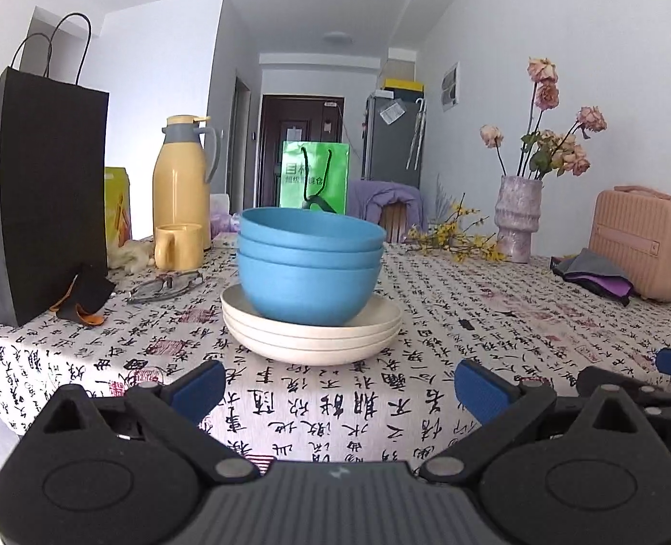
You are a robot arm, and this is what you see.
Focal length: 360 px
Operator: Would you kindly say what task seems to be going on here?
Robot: The robot seems to be stacking or handling tableware on the table.
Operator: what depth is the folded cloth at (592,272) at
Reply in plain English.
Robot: The folded cloth at (592,272) sits 0.667 m from the camera.
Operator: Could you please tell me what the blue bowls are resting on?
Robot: A stack of cream plates
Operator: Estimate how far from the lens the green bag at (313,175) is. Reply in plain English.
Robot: The distance between the lens and the green bag at (313,175) is 0.900 m.
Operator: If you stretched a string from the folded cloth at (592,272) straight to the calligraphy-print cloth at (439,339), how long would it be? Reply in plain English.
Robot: Going straight from the folded cloth at (592,272) to the calligraphy-print cloth at (439,339) covers 0.532 m.
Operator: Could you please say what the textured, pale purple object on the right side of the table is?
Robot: It is a vase holding pink flowers.
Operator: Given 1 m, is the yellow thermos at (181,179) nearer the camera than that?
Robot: yep
